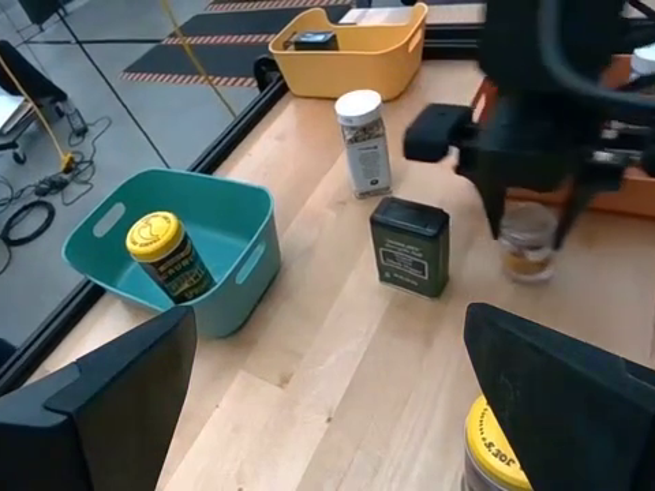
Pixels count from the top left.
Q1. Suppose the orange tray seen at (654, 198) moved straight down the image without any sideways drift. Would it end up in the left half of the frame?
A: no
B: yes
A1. A: no

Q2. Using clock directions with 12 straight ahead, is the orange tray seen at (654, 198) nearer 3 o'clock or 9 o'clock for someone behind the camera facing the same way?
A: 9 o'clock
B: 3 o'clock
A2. B: 3 o'clock

